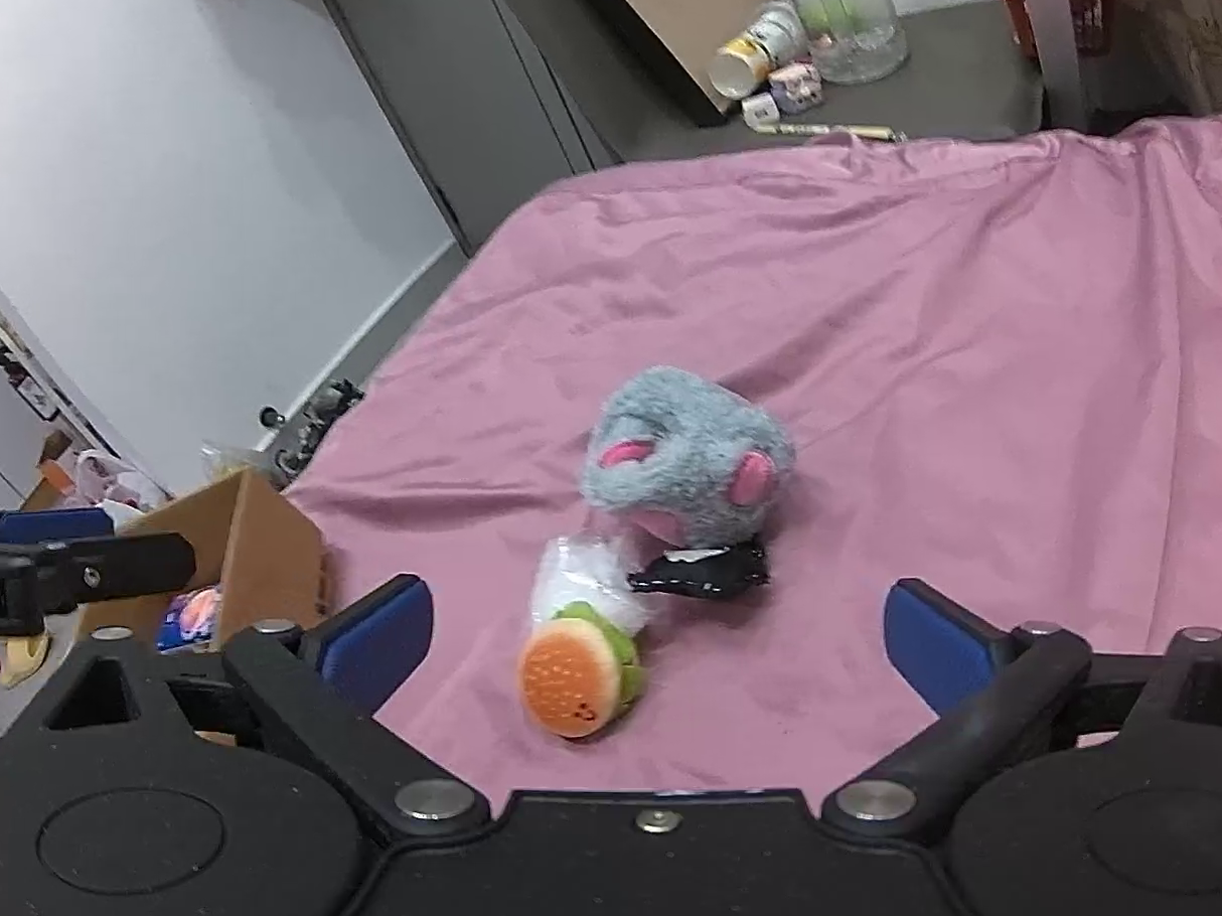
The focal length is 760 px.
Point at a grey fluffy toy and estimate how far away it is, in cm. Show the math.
Pixel: (683, 459)
Edge pixels: (649, 531), (723, 388)
Size in the image = sqrt((723 - 649)**2 + (531 - 388)**2) = 161 px
Real size ~ 7.3 cm
Depth = focal length * real size / size in the image = 760 * 7.3 / 161 = 34.5 cm
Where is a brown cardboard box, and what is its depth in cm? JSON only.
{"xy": [247, 531], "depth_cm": 38.0}
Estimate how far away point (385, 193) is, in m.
1.617
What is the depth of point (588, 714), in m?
0.295
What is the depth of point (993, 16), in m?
0.791
